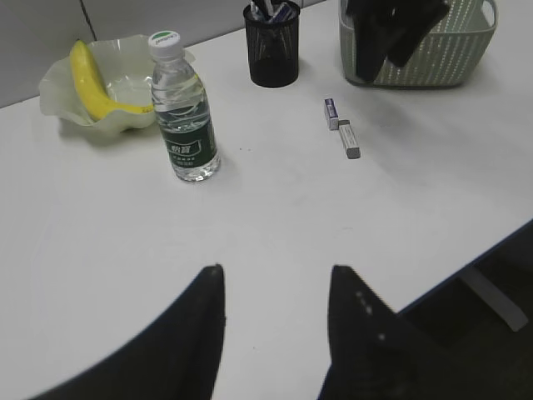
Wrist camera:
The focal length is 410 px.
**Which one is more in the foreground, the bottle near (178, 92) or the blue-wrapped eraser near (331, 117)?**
the bottle

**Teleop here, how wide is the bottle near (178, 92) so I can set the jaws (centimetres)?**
~5.5 centimetres

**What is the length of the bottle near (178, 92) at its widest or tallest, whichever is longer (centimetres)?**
~17.1 centimetres

